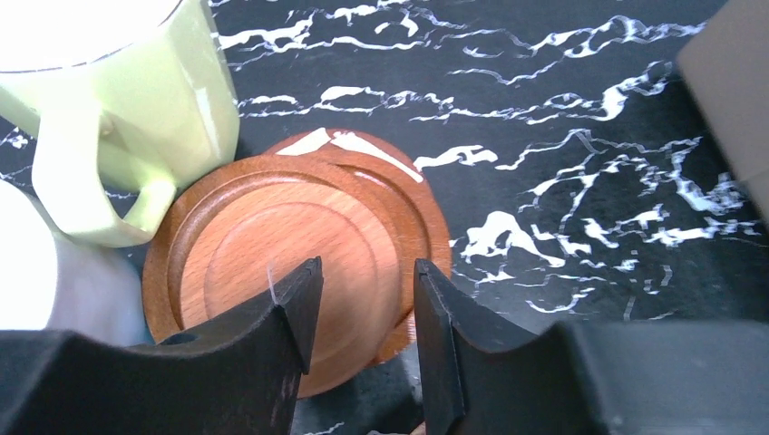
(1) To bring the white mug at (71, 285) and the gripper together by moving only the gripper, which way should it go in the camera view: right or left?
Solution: left
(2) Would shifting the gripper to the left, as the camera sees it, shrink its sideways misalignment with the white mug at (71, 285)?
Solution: yes
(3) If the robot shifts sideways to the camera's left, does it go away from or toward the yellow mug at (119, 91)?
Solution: toward
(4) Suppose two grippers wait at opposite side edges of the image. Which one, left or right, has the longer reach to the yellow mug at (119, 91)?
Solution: right
